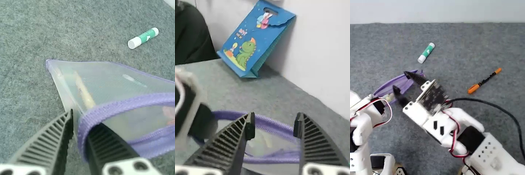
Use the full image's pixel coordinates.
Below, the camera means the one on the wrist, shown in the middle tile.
| max dimension of the blue gift bag at column 256, row 38 | 259mm |
